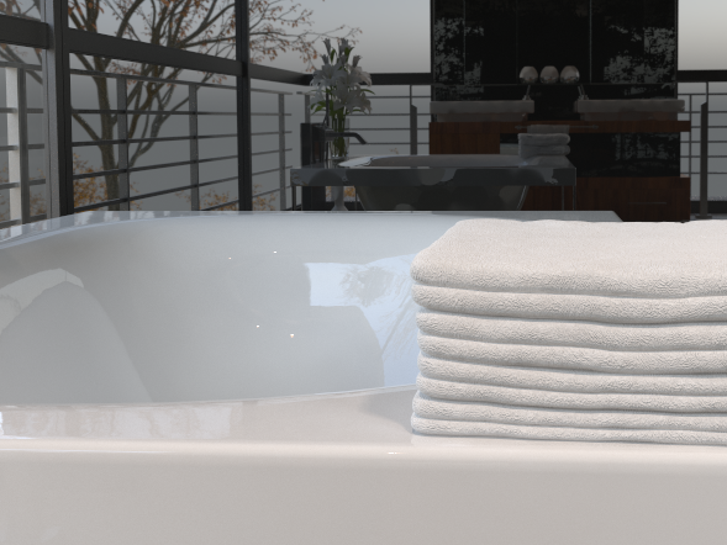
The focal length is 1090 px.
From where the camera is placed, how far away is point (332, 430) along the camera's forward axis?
0.81 metres

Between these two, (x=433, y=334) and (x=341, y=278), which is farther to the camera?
(x=341, y=278)

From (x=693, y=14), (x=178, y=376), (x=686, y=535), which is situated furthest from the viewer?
(x=693, y=14)

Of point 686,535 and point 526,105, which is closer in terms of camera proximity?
point 686,535

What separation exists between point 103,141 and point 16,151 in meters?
3.50

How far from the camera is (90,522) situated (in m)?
0.81

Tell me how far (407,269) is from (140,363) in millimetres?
619

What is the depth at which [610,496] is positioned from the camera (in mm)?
746

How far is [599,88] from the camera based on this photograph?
147 inches

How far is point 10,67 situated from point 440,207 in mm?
4257

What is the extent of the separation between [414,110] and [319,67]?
14.7 inches

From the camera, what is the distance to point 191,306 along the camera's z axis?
2.50m

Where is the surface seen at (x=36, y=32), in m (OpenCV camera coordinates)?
(-1.13, -0.84, 3.84)

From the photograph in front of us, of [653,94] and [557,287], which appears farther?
[653,94]

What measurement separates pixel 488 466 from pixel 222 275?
1.84 metres

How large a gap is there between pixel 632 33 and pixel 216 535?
323 cm

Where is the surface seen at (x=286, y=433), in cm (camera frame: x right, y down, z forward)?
(-5, 12, 81)

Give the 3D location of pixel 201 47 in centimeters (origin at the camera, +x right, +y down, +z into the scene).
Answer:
(-58, -81, 392)

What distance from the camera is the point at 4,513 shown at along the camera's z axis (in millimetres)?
814

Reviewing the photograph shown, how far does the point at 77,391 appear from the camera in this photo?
2.10 meters

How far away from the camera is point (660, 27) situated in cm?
366

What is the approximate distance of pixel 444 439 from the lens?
2.57 feet

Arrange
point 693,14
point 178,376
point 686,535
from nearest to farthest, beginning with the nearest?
point 686,535 → point 178,376 → point 693,14
